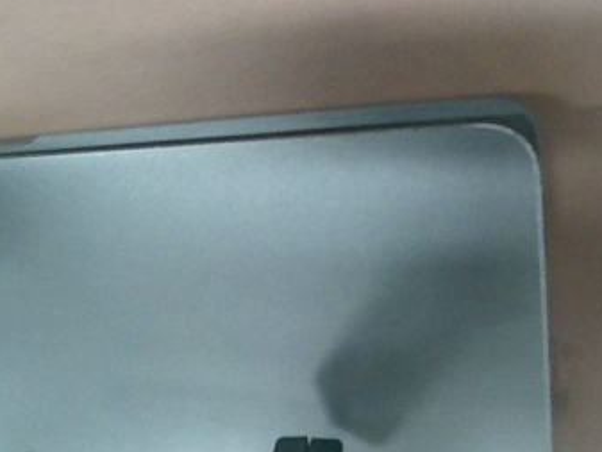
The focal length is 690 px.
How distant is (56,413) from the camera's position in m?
0.210

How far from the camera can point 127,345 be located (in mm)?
192

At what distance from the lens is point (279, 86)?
0.161m

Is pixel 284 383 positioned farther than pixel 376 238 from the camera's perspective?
Yes

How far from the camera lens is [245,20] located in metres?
0.158

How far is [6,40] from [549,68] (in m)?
0.133

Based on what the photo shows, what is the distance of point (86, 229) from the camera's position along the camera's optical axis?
183mm

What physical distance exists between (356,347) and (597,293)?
0.058m

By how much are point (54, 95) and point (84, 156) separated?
0.064 ft

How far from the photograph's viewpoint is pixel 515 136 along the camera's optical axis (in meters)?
0.138

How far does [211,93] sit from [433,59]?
53 mm

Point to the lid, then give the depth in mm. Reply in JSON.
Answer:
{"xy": [142, 301], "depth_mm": 185}

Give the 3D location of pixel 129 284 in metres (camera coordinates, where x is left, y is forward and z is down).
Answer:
(0.044, 0.184, 0.015)

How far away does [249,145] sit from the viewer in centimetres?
15.9

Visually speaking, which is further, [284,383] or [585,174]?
[284,383]

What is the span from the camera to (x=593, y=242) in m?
0.149

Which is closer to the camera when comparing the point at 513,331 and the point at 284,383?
the point at 513,331

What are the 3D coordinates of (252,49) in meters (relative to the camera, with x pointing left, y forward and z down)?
(0.011, 0.160, -0.040)
